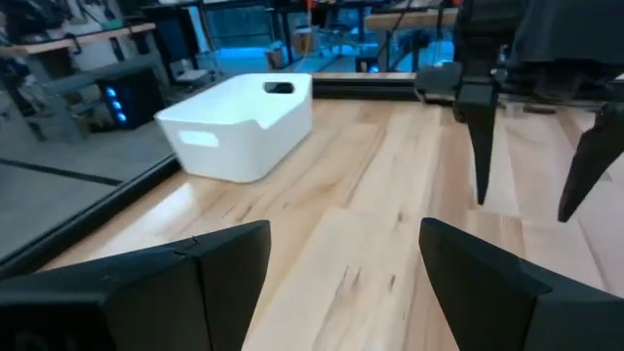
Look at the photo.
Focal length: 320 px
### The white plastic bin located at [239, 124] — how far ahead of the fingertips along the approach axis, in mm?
240

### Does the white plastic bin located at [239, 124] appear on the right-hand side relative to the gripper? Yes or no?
no

